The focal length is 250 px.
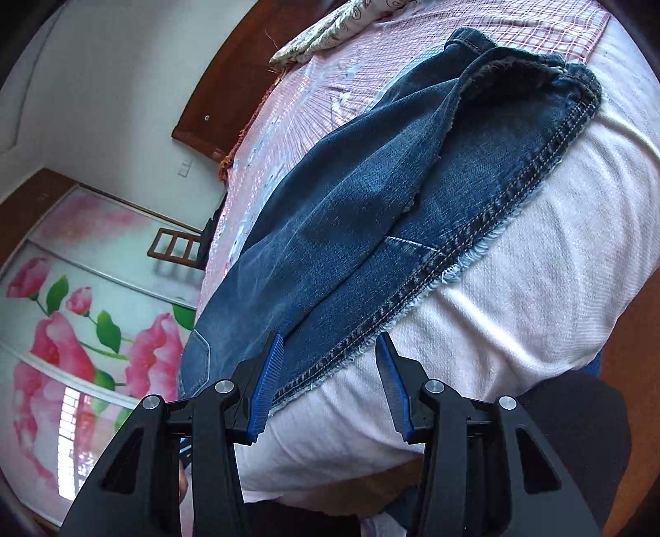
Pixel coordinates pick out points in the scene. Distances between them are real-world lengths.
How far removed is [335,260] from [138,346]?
164.4cm

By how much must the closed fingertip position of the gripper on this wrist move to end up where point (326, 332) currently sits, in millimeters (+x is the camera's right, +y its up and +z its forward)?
(-4, 1, 34)

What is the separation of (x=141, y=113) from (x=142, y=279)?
53.03 inches

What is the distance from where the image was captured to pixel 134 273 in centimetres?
146.3

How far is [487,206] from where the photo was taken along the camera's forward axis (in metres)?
0.101

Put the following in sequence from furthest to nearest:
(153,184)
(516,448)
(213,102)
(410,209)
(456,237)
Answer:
1. (153,184)
2. (213,102)
3. (410,209)
4. (456,237)
5. (516,448)

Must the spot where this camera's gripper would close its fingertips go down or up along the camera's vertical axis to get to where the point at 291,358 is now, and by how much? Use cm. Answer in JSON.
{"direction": "down", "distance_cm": 2.5}

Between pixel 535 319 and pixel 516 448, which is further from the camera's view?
pixel 535 319

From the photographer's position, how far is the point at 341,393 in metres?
0.143

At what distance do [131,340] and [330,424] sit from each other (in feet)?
5.436

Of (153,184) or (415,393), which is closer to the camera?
(415,393)

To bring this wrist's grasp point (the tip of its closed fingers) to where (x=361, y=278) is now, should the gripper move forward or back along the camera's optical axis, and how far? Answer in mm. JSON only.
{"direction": "forward", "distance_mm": 24}

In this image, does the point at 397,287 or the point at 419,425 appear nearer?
the point at 419,425

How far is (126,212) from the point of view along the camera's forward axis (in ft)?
5.588

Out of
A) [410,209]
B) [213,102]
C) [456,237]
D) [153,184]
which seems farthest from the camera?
[153,184]

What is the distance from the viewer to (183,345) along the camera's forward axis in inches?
56.55

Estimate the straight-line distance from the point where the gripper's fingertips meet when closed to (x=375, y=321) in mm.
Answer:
27

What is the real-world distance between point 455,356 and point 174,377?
1637 millimetres

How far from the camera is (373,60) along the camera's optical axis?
29.7 centimetres

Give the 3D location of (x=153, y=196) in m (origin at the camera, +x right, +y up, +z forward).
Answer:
(-1.602, 0.727, 1.830)

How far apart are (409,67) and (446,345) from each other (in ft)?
0.904

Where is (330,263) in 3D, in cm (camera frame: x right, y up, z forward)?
(0.0, 0.9, 17.4)

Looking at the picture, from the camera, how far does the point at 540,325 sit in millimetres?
73

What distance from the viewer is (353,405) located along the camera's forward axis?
5.26 inches

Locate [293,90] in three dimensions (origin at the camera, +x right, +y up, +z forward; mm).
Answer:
(-150, 757, 831)

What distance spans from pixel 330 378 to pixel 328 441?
0.147ft

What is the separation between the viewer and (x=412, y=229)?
0.440ft
